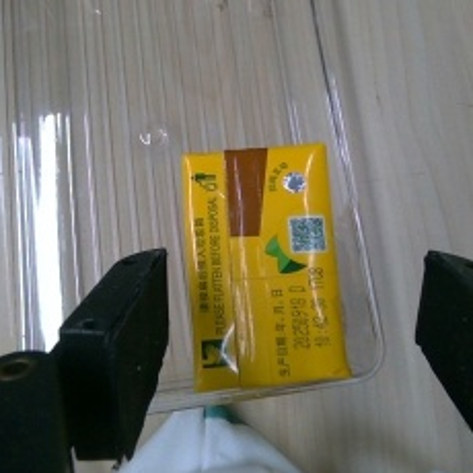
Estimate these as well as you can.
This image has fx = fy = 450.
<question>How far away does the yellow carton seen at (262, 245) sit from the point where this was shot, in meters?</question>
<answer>Around 0.115 meters.</answer>
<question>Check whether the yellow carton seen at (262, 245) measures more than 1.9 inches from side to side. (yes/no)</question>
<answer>No.</answer>
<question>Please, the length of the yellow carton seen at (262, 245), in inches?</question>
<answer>Around 2.4 inches.</answer>
